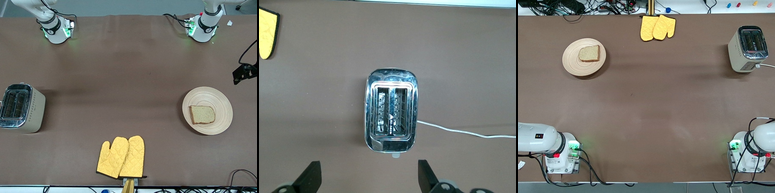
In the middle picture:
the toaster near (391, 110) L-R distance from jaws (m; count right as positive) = +0.046
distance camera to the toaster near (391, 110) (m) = 0.486
